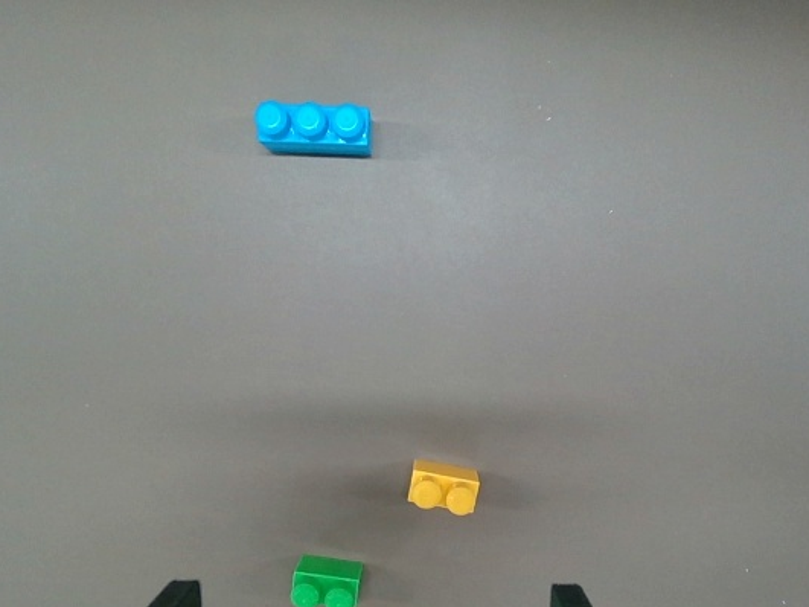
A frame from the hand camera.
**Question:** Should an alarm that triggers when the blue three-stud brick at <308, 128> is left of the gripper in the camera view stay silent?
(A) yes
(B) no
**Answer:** B

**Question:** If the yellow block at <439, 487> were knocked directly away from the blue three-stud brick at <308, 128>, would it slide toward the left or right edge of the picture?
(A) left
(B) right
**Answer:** B

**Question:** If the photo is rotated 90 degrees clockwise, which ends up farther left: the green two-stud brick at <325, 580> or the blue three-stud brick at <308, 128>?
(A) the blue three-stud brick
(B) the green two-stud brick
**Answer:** B

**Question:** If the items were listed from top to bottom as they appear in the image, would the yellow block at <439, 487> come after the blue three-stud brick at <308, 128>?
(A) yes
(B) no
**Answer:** A

